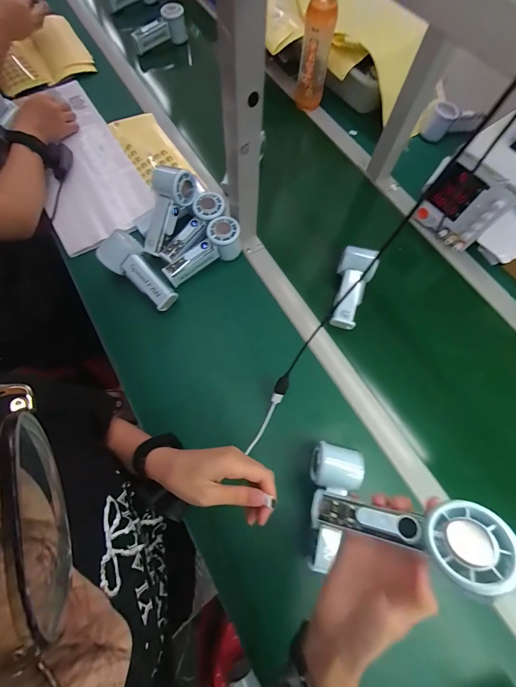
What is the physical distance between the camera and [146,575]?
11.57 inches

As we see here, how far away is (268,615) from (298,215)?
107.3 centimetres

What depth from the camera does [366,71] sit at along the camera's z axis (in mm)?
659

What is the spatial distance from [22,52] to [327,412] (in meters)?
1.223

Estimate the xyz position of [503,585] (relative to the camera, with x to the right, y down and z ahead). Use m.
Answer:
(0.162, 0.160, 0.190)

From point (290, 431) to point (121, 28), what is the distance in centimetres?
134.7

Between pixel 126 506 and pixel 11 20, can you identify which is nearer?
pixel 126 506

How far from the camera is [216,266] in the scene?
1.782 ft

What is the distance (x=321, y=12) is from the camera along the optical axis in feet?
1.856

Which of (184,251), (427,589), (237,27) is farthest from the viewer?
(184,251)

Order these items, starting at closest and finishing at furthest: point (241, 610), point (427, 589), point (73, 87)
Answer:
1. point (427, 589)
2. point (241, 610)
3. point (73, 87)

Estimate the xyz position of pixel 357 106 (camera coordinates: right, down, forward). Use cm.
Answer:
(24.3, -58.1, 70.5)

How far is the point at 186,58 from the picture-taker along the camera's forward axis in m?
0.874

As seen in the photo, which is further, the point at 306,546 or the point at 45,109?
the point at 45,109

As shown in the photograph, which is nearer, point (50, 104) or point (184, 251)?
point (184, 251)

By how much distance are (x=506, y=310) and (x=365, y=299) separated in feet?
0.996

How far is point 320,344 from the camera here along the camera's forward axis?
52.3 centimetres

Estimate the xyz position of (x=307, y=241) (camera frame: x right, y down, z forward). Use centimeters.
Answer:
(19.0, -39.0, 110.5)

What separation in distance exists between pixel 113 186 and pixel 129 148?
106mm

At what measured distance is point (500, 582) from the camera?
192 millimetres

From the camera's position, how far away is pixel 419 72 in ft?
1.500

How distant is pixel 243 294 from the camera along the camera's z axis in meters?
0.529

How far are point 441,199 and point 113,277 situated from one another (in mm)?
625
